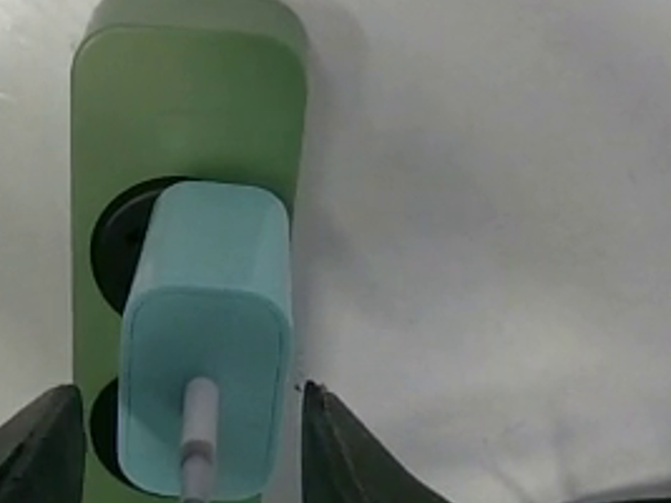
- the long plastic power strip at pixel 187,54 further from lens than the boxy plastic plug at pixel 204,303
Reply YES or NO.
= YES
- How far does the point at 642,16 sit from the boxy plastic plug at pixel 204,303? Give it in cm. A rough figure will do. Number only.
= 12
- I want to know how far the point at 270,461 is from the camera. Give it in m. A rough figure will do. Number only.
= 0.17
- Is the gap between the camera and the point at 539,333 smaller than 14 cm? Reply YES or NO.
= NO
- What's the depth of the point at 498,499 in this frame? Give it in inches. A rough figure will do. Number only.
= 11
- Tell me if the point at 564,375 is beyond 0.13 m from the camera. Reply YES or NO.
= YES
